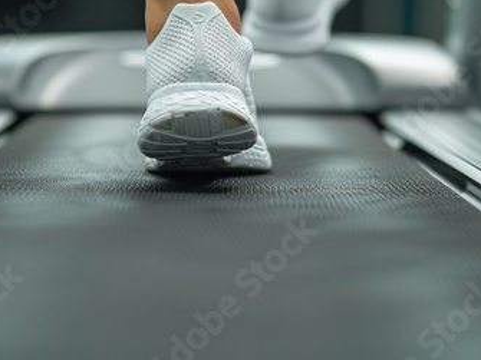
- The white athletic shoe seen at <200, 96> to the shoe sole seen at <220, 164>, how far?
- About 10.0 cm
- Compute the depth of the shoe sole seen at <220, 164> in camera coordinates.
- About 86.2 cm
